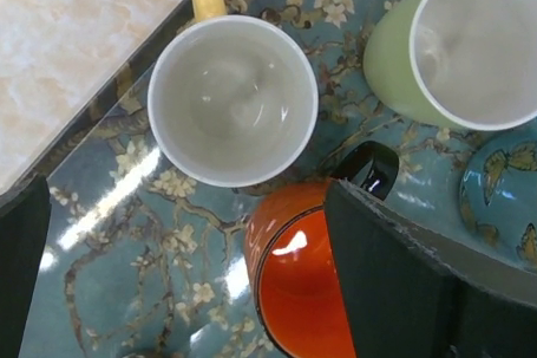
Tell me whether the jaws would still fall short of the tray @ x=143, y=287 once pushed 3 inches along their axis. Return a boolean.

False

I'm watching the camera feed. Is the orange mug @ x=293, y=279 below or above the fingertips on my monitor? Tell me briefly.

The orange mug @ x=293, y=279 appears below the fingertips in the picture.

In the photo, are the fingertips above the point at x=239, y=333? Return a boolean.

True.

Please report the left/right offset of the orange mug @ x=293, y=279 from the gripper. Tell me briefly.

Best guess: 2.6 inches to the right.

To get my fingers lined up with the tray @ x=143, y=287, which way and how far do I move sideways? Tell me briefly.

For the tray @ x=143, y=287: 1.4 inches to the left.

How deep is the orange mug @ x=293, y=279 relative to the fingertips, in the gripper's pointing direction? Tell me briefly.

Approximately 2.4 inches.

